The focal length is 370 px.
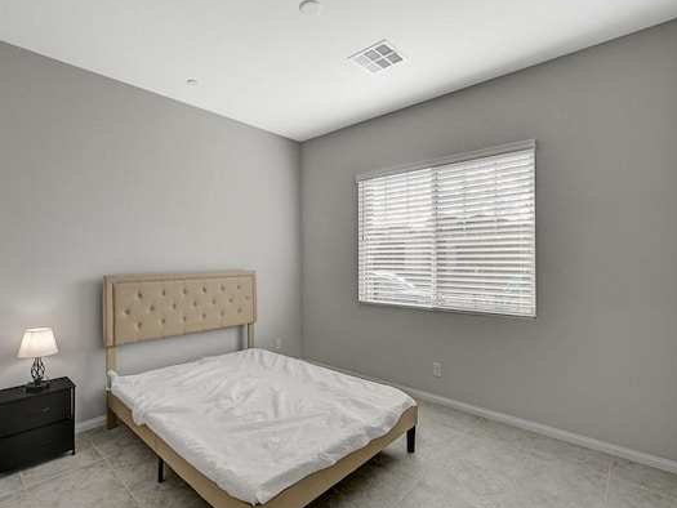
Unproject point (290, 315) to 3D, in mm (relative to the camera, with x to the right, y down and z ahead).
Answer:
(-615, 773, 4624)

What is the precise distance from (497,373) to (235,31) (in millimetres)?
3305

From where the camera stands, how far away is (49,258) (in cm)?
262

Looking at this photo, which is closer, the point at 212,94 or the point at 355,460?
the point at 355,460

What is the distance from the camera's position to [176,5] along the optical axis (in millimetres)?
2170

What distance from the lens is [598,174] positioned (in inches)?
110

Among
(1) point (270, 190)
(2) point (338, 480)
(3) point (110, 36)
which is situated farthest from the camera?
(1) point (270, 190)

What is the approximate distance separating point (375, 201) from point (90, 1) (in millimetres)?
2872

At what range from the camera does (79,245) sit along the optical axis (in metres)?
2.79

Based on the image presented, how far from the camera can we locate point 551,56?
2924 mm

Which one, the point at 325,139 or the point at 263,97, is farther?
the point at 325,139

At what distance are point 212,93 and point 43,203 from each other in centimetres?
167

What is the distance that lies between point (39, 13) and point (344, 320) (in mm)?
3659

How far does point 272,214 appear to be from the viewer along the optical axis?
4.42m

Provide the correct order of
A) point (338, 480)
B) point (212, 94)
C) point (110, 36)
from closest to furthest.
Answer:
point (338, 480)
point (110, 36)
point (212, 94)

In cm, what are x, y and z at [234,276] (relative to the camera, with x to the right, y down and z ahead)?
(-110, 24, 380)

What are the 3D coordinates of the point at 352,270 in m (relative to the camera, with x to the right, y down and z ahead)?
(0.15, 0.18, 4.25)

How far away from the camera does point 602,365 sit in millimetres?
2774

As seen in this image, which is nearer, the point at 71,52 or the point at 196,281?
the point at 71,52

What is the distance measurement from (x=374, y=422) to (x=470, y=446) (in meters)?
0.98

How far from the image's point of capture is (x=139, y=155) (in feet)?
10.4

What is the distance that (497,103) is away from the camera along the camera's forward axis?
324 cm

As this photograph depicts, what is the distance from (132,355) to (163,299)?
54 cm
